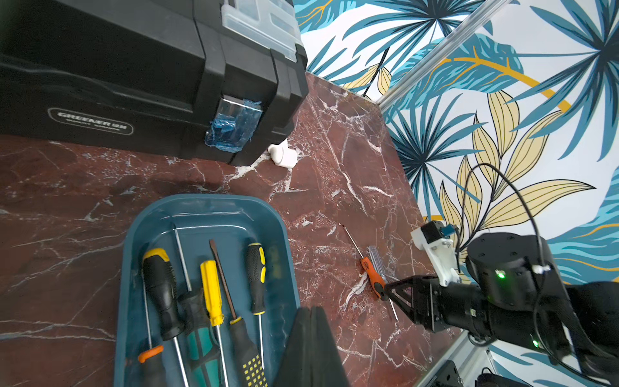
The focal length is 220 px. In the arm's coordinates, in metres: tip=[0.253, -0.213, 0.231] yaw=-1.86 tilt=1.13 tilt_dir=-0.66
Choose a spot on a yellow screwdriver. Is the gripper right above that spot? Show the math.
Yellow screwdriver: pixel (207, 268)
Going straight down, the gripper lands at: (197, 324)
Offset right in the image ≈ 0.000 m
Offset up in the image ≈ 0.054 m
Image right, in the arm's axes = (cos(yaw), sin(yaw)) = (cos(-1.86), sin(-1.86)) = (-0.285, -0.958)
Image up, in the arm's axes = (-sin(yaw), cos(yaw)) = (0.958, -0.285)
Move = offset right × image right + offset up × image up = 0.000 × (-0.285, -0.958) + 0.054 × (0.958, -0.285) = (0.052, -0.015) m
New position = tip + move = (0.253, -0.213) + (0.052, -0.015) = (0.305, -0.228) m
Distance to move = √(0.052² + (-0.015)²) = 0.054 m
Lined up (within 0.02 m)? 0.054 ≥ 0.02, so no
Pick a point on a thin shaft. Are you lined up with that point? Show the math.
Thin shaft: pixel (211, 242)
Going straight down, the gripper lands at: (197, 324)
Offset right in the image ≈ 0.001 m
Offset up in the image ≈ 0.088 m
Image right, in the arm's axes = (cos(yaw), sin(yaw)) = (cos(-1.86), sin(-1.86)) = (-0.285, -0.958)
Image up, in the arm's axes = (-sin(yaw), cos(yaw)) = (0.958, -0.285)
Move = offset right × image right + offset up × image up = 0.001 × (-0.285, -0.958) + 0.088 × (0.958, -0.285) = (0.084, -0.026) m
New position = tip + move = (0.253, -0.213) + (0.084, -0.026) = (0.337, -0.239) m
Distance to move = √(0.084² + (-0.026)²) = 0.088 m
Lined up (within 0.02 m)? 0.088 ≥ 0.02, so no
